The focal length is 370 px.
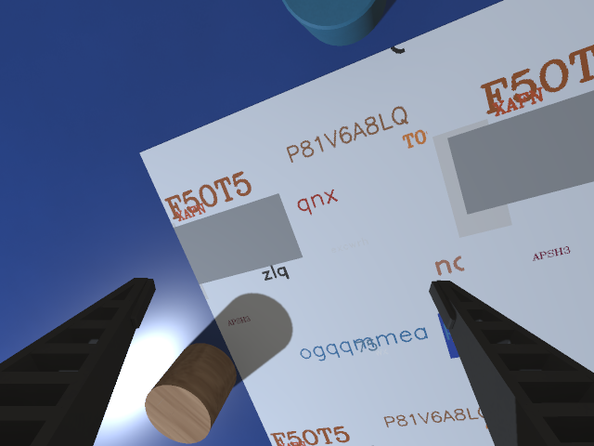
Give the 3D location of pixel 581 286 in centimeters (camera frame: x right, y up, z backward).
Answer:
(12.8, -2.9, -16.4)

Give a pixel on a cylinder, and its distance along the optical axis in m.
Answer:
(191, 393), 0.188 m

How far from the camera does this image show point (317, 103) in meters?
0.17

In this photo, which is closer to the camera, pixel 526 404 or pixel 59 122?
pixel 526 404

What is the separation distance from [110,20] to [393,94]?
13.8cm

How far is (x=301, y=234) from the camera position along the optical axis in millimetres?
187

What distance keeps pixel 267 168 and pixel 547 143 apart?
4.76 inches

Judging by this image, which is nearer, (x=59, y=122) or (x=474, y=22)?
(x=474, y=22)

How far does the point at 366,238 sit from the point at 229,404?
5.65 inches

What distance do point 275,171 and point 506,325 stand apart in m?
0.12

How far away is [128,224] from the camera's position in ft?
0.69

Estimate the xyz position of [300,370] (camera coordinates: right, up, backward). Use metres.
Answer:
(0.002, -0.086, -0.213)

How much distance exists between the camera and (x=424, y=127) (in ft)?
0.52

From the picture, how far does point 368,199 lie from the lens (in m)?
0.17

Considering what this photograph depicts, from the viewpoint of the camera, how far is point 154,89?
0.594 feet

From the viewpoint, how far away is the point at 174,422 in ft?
0.65

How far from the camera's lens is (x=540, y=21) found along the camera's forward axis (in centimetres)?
13.8
